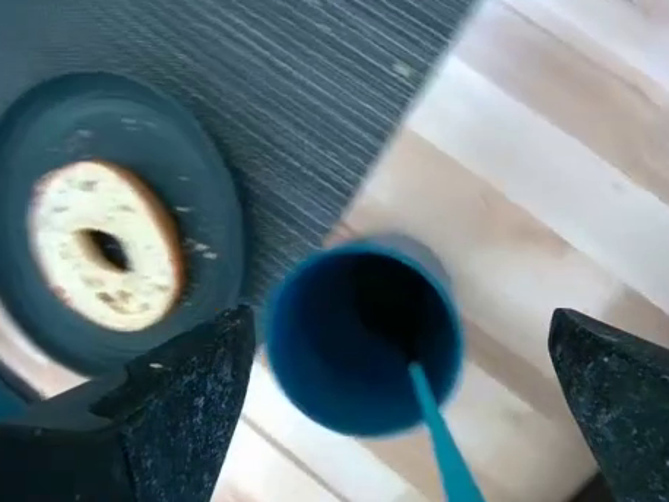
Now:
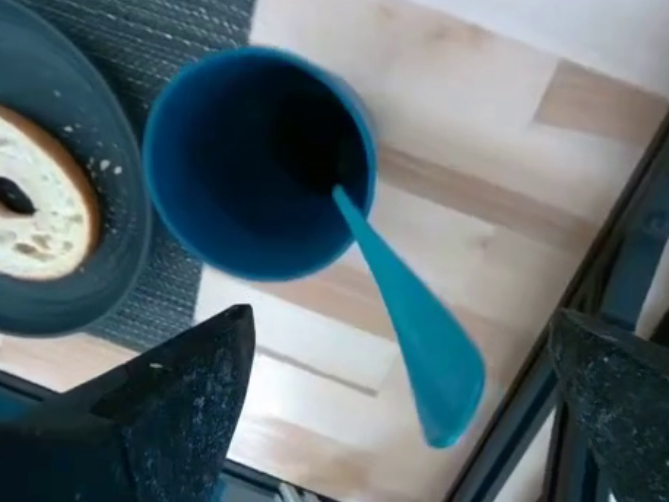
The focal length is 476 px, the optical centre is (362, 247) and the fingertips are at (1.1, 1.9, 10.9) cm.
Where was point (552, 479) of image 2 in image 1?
out of view
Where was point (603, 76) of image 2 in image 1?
[666, 315]
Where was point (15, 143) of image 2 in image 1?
[134, 212]
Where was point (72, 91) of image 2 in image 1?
[196, 178]
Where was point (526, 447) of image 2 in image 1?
out of view
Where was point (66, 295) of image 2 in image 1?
[127, 346]
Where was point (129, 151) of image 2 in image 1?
[230, 243]
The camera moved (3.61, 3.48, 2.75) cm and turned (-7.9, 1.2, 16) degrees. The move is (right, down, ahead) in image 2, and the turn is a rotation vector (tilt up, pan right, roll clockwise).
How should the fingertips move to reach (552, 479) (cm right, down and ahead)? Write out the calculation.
Match in image 1: out of view, so can't triangulate
Depth ≈ 19.4 cm
Right of the camera = (x − centre x) × depth ÷ focal length = (552 − 362) × 19.4 ÷ 476 = 7.7 cm
Down from the camera = (y − centre y) × depth ÷ focal length = (479 − 247) × 19.4 ÷ 476 = 9.5 cm
Offset = (right, down, depth) − fingertips = (7.7, 9.5, 19.4) − (1.1, 1.9, 10.9) = (6.6, 7.6, 8.5) cm
Between the fingers? no
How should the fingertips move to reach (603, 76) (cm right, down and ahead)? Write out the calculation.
Match in image 1: (666, 315)
Lens distortion: small
With the camera's turn undone = (666, 315) rotated by (7.9, -1.2, -16) degrees = (651, 165)
Shift in y = 165 − 76 = 89 px
Pixels from centre = 165 − 247 = -82 px
Depth = (focal length × move down − pixels from centre × move ahead) ÷ shift = (476 × 3.48 − (-82) × 2.75) ÷ 89 = (1656.48 − (-225.5)) ÷ 89 = 1881.98 ÷ 89 = 21.1 cm
Right of the camera ≈ 10.8 cm
Down from the camera ≈ -7.7 cm
Offset = (right, down, depth) − fingertips = (10.8, -7.7, 21.1) − (1.1, 1.9, 10.9) = (9.7, -9.6, 10.2) cm
Between the fingers? no
